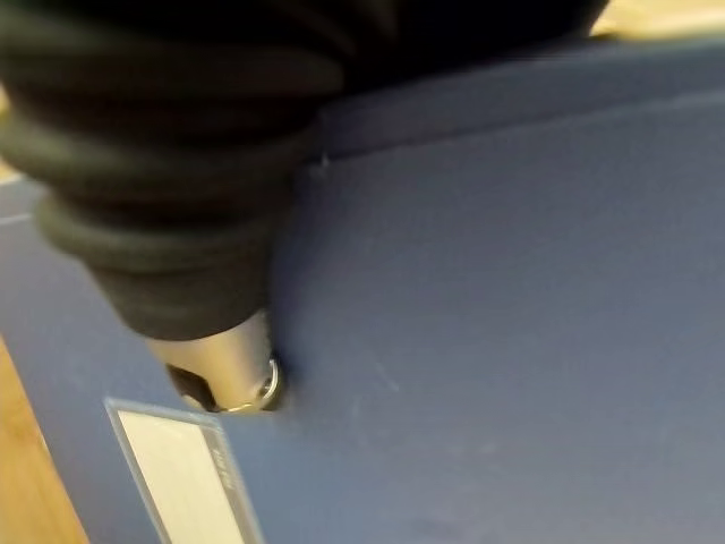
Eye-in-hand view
Where along the depth axis is the spot at pixel (x=610, y=73), counting from the camera (cm)? Roughly is fine. Tell me briefly.
=> Its depth is about 8 cm.
Would you say the spot at pixel (x=289, y=139) sits under 4 cm away from the camera? Yes or no?
=> no
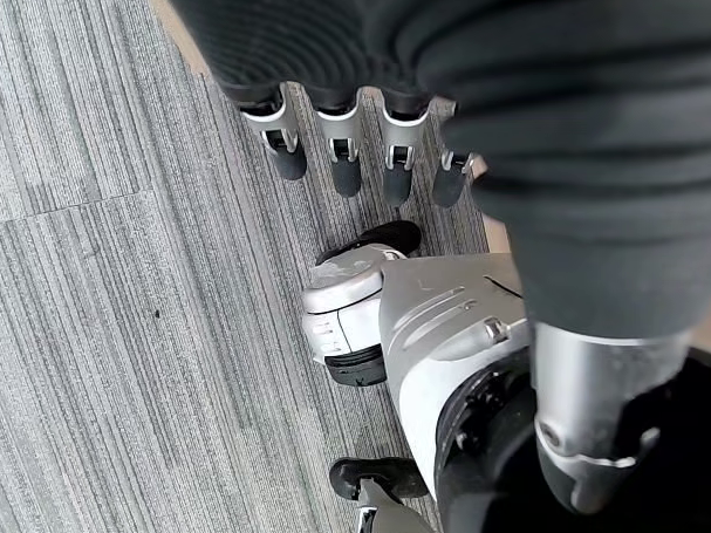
Where along the depth axis is the spot at pixel (x=228, y=264), counting from the camera (cm)? Roughly is fine. Tell me briefly.
=> Its depth is about 60 cm.
Would you say the spot at pixel (x=127, y=308) sits under 90 cm away from the camera? Yes or no?
=> yes
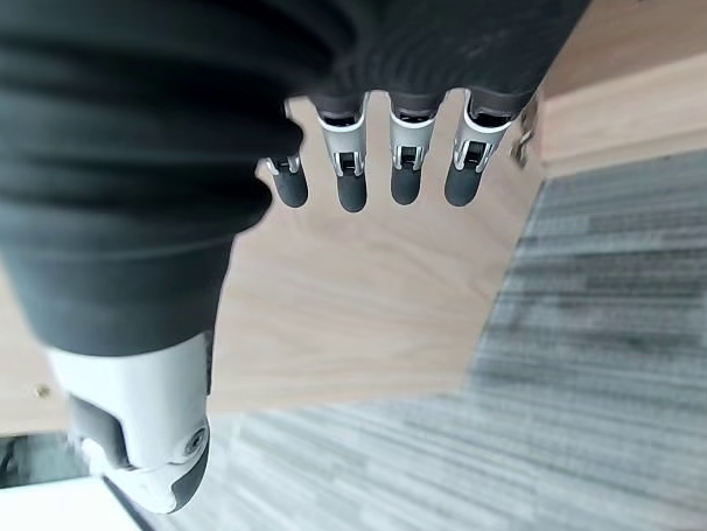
Where along the depth axis is the spot at pixel (x=637, y=426), counting from the camera (cm)? Roughly is fine. Tell me briefly.
=> Its depth is about 54 cm.
Would you say the spot at pixel (x=653, y=386) sits under 80 cm away from the camera? Yes or no?
=> yes
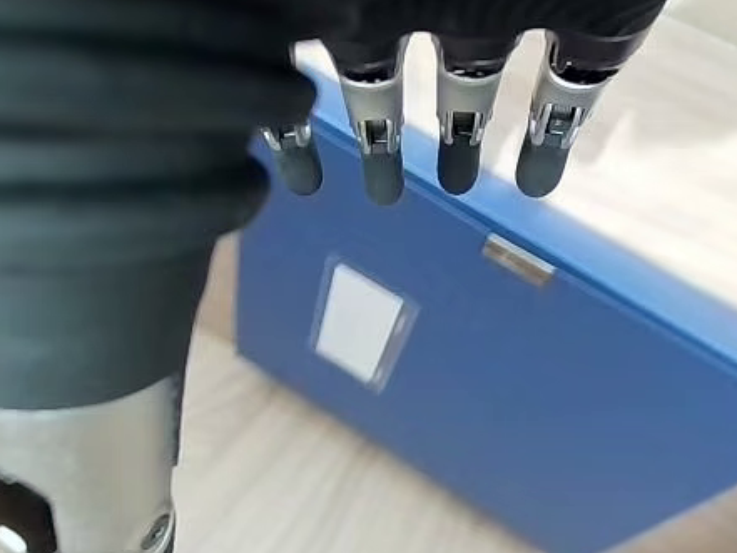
Where along the depth axis is the spot at pixel (x=525, y=410), counting from the camera (cm)? Roughly is fine. Tell me briefly.
=> Its depth is about 31 cm.
Would you say the spot at pixel (x=582, y=32) sits under 6 cm away from the camera? Yes or no?
=> no
